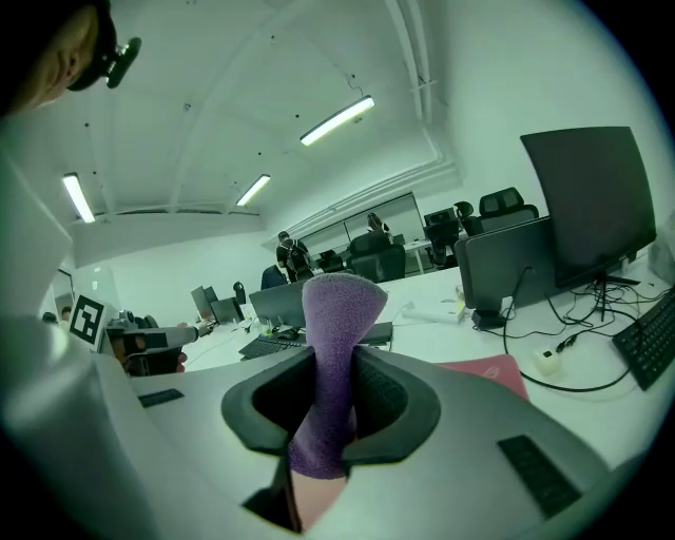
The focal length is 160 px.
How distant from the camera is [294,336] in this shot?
66.8cm

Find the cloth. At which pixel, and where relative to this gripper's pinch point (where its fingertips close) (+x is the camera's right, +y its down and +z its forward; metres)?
[331,363], offset (0.005, 0.007, -0.015)

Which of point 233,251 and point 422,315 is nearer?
point 422,315

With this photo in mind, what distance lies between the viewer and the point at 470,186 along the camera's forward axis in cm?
209.1

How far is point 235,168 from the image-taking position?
2.702 meters

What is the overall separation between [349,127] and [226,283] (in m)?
4.453

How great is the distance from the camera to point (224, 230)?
12.752ft

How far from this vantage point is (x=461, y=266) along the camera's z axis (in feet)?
1.393

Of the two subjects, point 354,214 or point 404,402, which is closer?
point 404,402

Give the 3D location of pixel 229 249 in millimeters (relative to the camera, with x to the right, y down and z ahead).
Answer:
(-2879, -490, 3880)

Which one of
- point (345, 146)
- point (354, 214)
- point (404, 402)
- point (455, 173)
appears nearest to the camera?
point (404, 402)

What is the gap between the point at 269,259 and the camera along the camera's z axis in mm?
4827

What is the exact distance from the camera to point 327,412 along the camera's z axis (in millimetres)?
83

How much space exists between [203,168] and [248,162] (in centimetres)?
92.4

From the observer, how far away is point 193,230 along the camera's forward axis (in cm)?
318.1

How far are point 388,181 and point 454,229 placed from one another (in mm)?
1452

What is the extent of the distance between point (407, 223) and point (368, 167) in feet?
4.710

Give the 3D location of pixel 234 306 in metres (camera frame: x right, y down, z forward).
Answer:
(-0.889, 0.346, 1.259)
